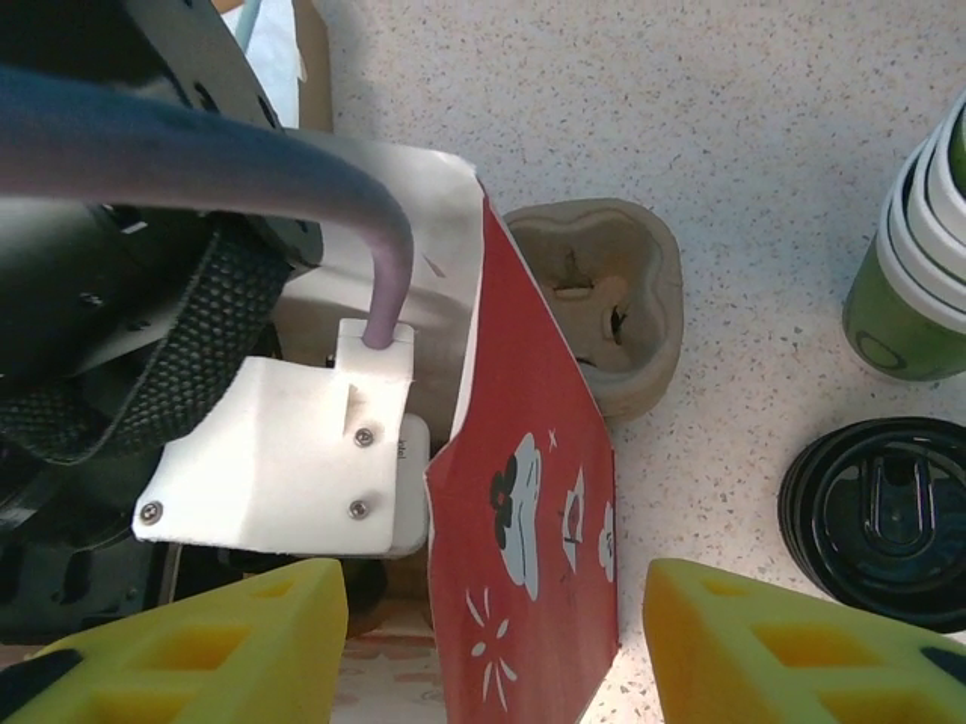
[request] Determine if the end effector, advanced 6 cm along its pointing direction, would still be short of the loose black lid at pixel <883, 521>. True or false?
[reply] true
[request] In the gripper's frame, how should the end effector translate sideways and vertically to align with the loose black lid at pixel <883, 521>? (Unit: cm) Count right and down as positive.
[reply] [18, 10]
